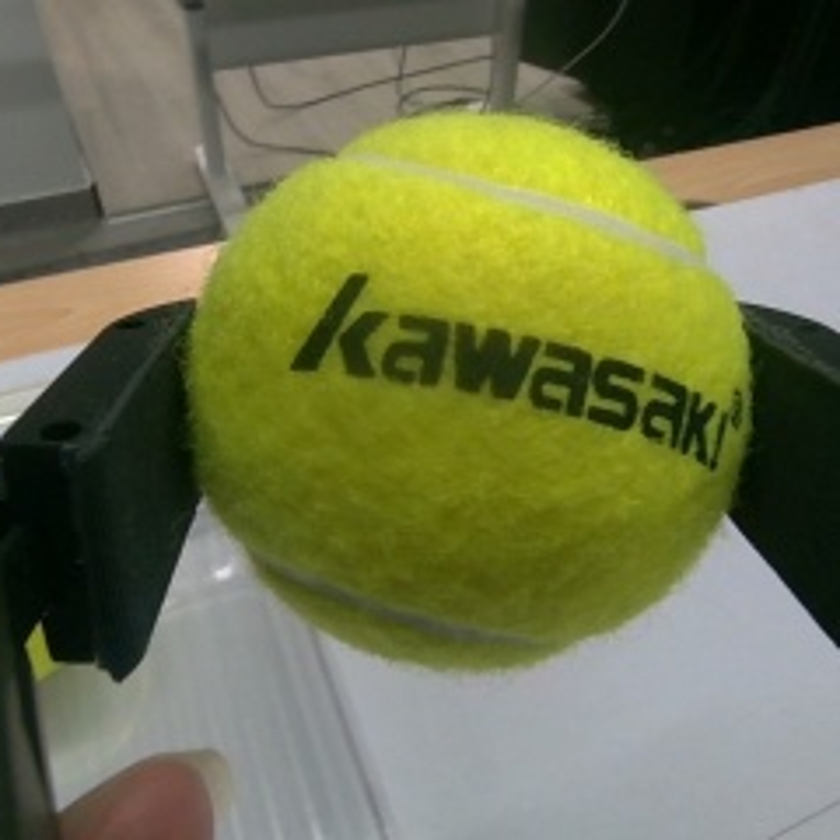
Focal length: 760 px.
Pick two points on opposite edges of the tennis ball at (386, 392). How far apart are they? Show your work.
Actual span ≈ 5.5 cm
Endpoints: (190, 392), (747, 392)
Span in the image = 747 - 190 = 557 px
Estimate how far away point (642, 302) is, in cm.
6.4
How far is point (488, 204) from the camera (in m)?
0.06
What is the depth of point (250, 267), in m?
0.07
